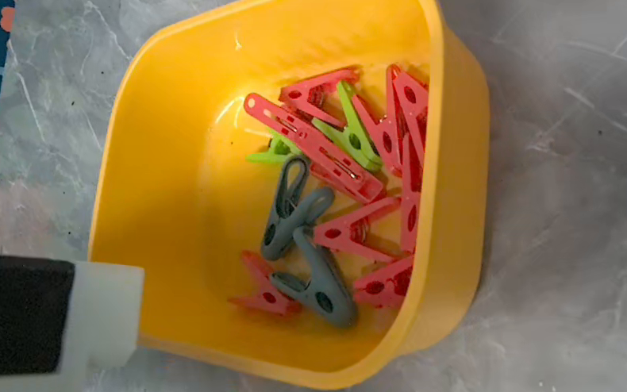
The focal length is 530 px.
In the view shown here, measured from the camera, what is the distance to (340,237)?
0.278 m

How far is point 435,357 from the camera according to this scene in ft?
0.802

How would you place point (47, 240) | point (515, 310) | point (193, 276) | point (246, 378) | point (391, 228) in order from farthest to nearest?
point (47, 240) → point (193, 276) → point (246, 378) → point (391, 228) → point (515, 310)

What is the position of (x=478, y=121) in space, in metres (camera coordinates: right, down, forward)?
(0.073, -0.030, 0.224)

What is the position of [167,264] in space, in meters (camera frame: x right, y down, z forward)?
(-0.085, 0.040, 0.357)

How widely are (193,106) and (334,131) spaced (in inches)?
4.67

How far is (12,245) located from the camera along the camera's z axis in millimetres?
640

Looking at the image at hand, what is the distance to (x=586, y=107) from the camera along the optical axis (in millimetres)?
210

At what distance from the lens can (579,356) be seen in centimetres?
19.6

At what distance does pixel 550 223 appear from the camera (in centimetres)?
21.4

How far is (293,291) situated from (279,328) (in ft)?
0.064

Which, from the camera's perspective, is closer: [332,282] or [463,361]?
[463,361]

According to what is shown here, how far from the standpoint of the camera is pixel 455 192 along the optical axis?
0.202m

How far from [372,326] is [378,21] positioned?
0.140 meters

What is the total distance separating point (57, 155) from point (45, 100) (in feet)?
0.265

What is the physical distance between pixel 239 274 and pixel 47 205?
32.3 centimetres

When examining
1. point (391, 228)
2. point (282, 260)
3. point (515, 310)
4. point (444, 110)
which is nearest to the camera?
point (444, 110)

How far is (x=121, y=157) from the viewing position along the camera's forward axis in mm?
357

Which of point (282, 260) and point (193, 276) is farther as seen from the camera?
point (193, 276)

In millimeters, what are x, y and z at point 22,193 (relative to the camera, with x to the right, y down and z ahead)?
(-297, -3, 645)

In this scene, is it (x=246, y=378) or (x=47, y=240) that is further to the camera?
(x=47, y=240)

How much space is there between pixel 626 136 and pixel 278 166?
7.82 inches

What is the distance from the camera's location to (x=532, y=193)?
22.1cm
